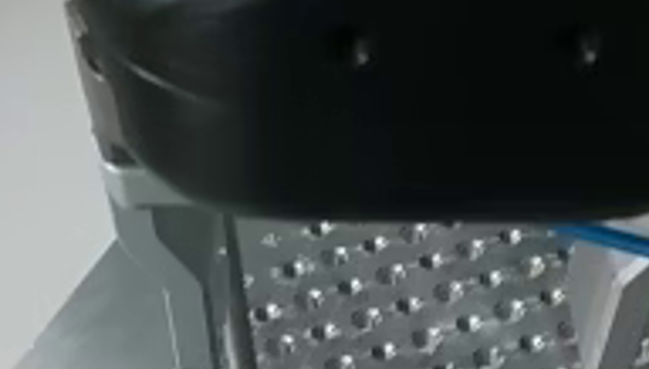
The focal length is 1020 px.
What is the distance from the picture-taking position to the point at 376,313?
317 mm

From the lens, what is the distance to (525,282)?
0.323 meters

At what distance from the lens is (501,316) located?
316 mm

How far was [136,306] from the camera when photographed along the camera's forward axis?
0.325 m

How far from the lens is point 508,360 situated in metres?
0.302

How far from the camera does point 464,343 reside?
0.307 meters

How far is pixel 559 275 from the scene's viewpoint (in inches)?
12.78

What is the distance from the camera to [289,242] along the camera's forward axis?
0.342m

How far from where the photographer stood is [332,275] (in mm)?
330
